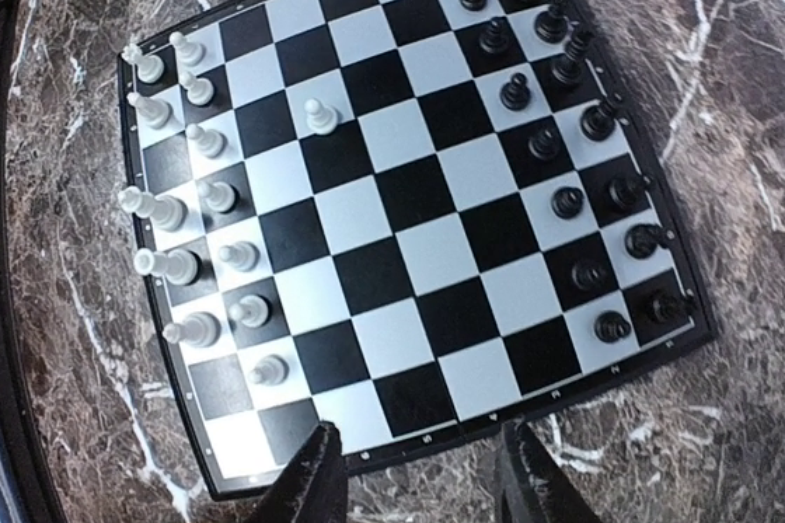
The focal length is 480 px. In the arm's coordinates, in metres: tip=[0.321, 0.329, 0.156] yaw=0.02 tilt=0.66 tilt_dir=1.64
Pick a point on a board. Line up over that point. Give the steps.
Board: at (429, 321)
Going straight down, the gripper lands at: (432, 369)
Gap right in the image ≈ -0.002 m
Gap up in the image ≈ 0.023 m
Image right, in the arm's axes = (cos(yaw), sin(yaw)) = (cos(0.02), sin(0.02)) = (1.000, 0.020)
Image up, in the arm's axes = (-sin(yaw), cos(yaw)) = (-0.020, 1.000)
Move = gap right · image right + gap up · image up = -0.002 · (1.000, 0.020) + 0.023 · (-0.020, 1.000) = (-0.002, 0.023) m
New position = tip + move = (0.321, 0.329) + (-0.002, 0.023) = (0.319, 0.352) m
Length of the move = √((-0.002)² + 0.023²) = 0.023 m
Already lined up (within 0.02 m)? 0.023 ≥ 0.02, so no
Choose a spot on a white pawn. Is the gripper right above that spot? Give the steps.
White pawn: at (209, 142)
Going straight down, the gripper lands at: (432, 369)
Gap right in the image ≈ -0.117 m
Gap up in the image ≈ 0.111 m
Image right, in the arm's axes = (cos(yaw), sin(yaw)) = (cos(0.02), sin(0.02)) = (1.000, 0.020)
Image up, in the arm's axes = (-sin(yaw), cos(yaw)) = (-0.020, 1.000)
Move = gap right · image right + gap up · image up = -0.117 · (1.000, 0.020) + 0.111 · (-0.020, 1.000) = (-0.119, 0.109) m
New position = tip + move = (0.321, 0.329) + (-0.119, 0.109) = (0.202, 0.438) m
Length of the move = √((-0.119)² + 0.109²) = 0.161 m
Lined up (within 0.02 m)? 0.161 ≥ 0.02, so no
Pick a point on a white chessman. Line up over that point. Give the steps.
White chessman: at (177, 265)
Going straight down, the gripper lands at: (432, 369)
Gap right in the image ≈ -0.129 m
Gap up in the image ≈ 0.047 m
Image right, in the arm's axes = (cos(yaw), sin(yaw)) = (cos(0.02), sin(0.02)) = (1.000, 0.020)
Image up, in the arm's axes = (-sin(yaw), cos(yaw)) = (-0.020, 1.000)
Move = gap right · image right + gap up · image up = -0.129 · (1.000, 0.020) + 0.047 · (-0.020, 1.000) = (-0.130, 0.044) m
New position = tip + move = (0.321, 0.329) + (-0.130, 0.044) = (0.191, 0.373) m
Length of the move = √((-0.130)² + 0.044²) = 0.137 m
Already lined up (within 0.02 m)? 0.137 ≥ 0.02, so no
